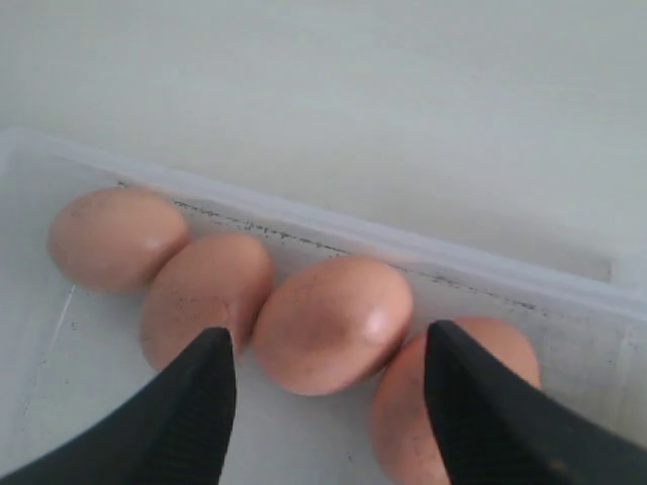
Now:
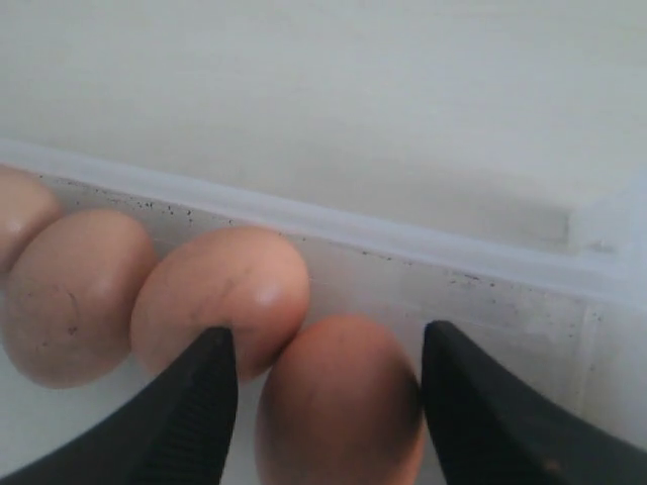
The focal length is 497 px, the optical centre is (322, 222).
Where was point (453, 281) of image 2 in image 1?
[511, 310]
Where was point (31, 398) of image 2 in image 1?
hidden
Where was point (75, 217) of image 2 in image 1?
[208, 238]
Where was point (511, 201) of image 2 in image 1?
[562, 247]
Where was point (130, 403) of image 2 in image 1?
on the gripper
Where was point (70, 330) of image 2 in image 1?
hidden
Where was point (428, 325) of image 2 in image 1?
on the gripper
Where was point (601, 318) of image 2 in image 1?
[635, 348]
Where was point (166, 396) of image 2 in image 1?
on the gripper
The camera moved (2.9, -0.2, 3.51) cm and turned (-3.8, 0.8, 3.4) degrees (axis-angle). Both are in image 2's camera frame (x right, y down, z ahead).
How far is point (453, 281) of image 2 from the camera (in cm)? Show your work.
Match in image 1: (511, 310)
Lens distortion: small
Corrected for the turn = (511, 310) rotated by (3.8, -0.8, -3.4) degrees = (505, 265)
Shift in x = 505 - 453 = 52 px
Pixels from centre = 505 - 322 = 183 px
Depth = (focal length · move right - pixels from centre · move ahead) / shift = (497 · 2.9 - 183 · 3.51) / 52 = (1441.3 - 642.33) / 52 = 798.97 / 52 = 15.4 cm
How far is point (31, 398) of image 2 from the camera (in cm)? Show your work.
Match in image 1: hidden, so can't triangulate
Depth by eye ≈ 19.1 cm
